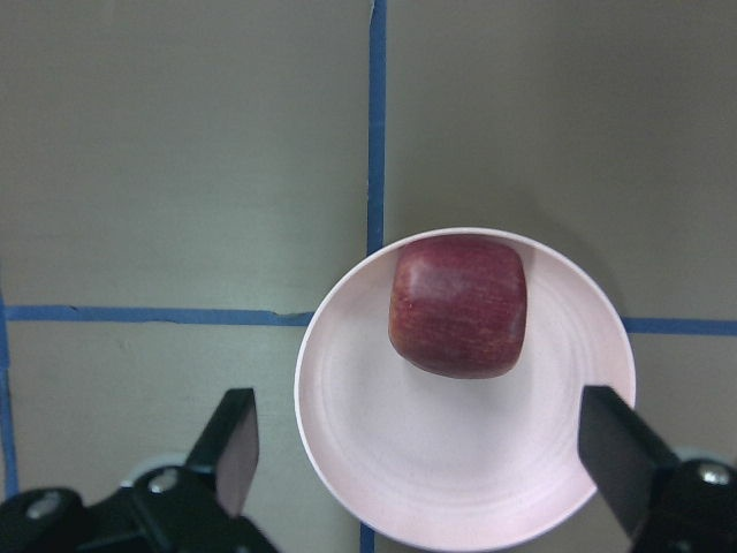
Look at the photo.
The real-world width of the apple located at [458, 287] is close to 0.063 m.
